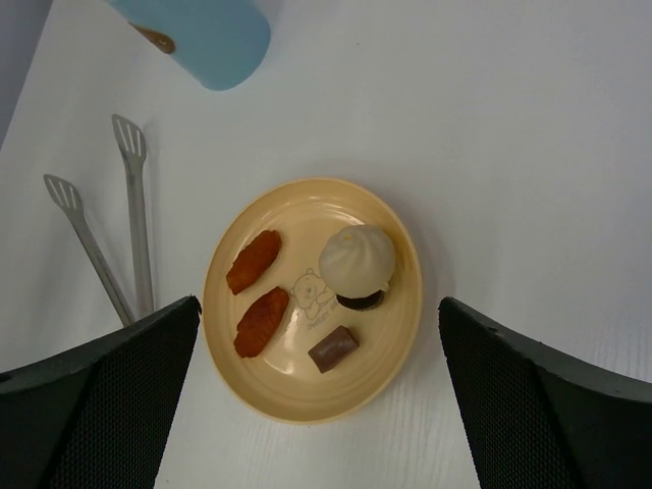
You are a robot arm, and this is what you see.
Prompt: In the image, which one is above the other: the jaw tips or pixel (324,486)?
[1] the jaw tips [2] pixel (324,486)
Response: [1] the jaw tips

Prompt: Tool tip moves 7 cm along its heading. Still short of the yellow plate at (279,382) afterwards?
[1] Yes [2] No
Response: [2] No

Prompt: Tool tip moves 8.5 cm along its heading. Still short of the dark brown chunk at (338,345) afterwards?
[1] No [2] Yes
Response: [1] No

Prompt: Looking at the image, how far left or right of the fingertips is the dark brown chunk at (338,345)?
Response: 1.4 cm right.

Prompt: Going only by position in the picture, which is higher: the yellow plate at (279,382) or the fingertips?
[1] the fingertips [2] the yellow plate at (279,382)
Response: [1] the fingertips

